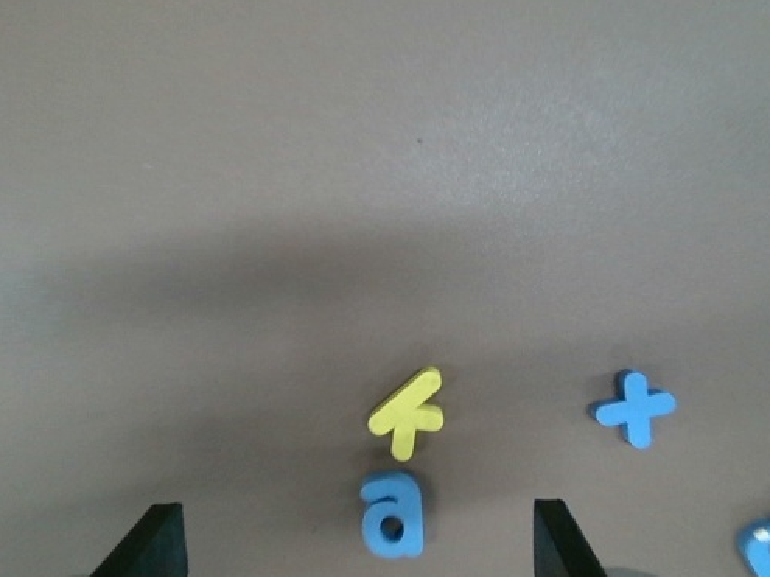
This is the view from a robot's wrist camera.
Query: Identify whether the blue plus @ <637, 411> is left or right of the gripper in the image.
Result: Right.
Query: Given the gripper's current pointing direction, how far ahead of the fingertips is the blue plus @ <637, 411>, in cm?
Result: Roughly 6.2 cm.
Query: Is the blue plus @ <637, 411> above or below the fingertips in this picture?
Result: Above.
